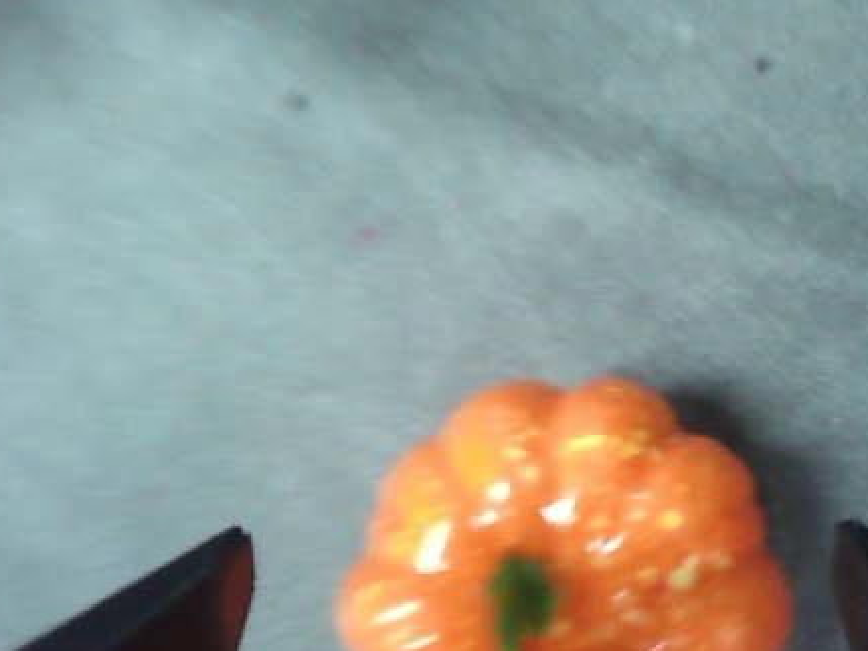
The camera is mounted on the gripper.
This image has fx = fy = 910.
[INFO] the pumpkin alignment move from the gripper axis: right 0.3 centimeters; down 2.5 centimeters
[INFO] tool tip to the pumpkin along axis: 2.4 centimeters
